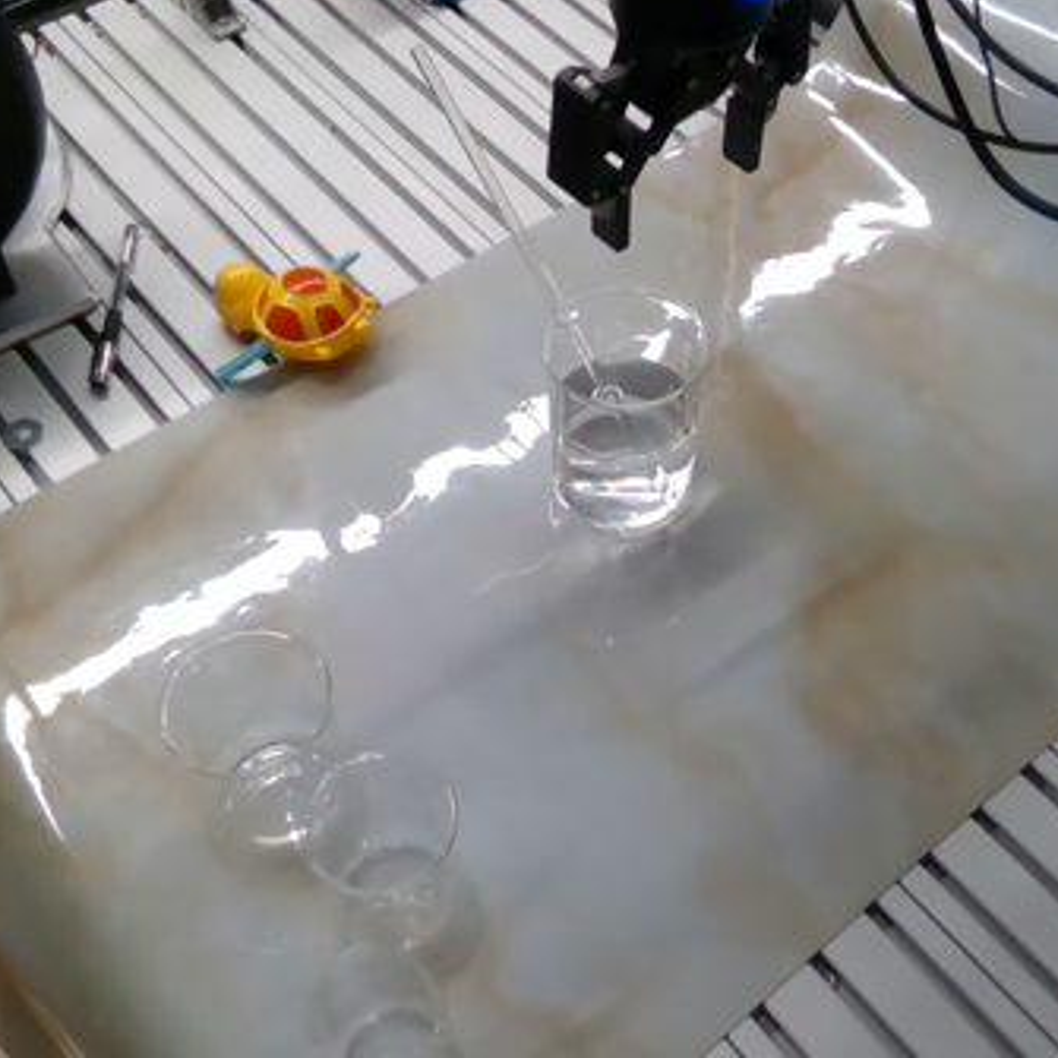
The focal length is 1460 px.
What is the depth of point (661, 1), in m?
0.62
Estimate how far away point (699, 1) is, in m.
0.61
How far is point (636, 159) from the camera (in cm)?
68.0
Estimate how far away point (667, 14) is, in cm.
62.0
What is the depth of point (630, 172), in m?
0.68
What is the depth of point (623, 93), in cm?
68.3
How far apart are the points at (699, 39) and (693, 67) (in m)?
0.03
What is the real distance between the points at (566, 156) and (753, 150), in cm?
11.8
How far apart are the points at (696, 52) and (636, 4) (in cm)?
4.7
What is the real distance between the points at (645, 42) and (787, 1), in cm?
9.4
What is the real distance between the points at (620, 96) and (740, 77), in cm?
5.7
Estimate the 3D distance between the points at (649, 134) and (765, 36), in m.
0.10
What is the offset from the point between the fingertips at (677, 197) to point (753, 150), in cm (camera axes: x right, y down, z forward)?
3.9, -2.5, 0.3
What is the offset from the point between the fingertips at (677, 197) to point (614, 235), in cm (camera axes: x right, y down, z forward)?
-3.2, 2.4, -3.0
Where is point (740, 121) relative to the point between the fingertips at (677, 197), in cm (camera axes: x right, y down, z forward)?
3.2, -3.8, -0.1
